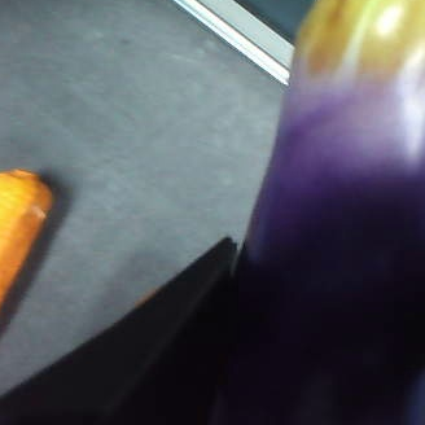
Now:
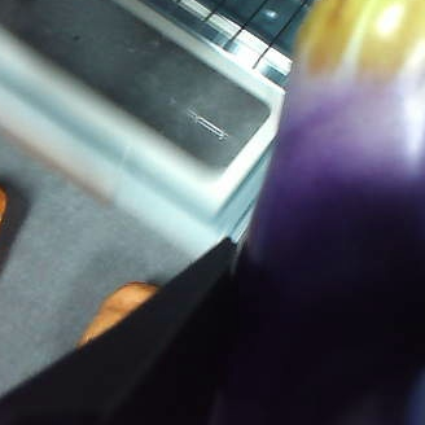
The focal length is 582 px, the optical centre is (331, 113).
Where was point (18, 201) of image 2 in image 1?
[61, 199]
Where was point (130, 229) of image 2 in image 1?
[165, 233]
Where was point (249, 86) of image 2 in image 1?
hidden
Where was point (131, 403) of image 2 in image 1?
on the gripper
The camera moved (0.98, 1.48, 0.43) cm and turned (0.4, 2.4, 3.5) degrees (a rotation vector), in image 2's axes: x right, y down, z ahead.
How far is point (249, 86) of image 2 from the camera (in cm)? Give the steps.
In image 1: hidden, so can't triangulate
Depth by eye ≈ 49.1 cm
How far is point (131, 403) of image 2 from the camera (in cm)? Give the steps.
In image 1: it moves with the camera, so can't triangulate
Depth by eye ≈ 7.2 cm
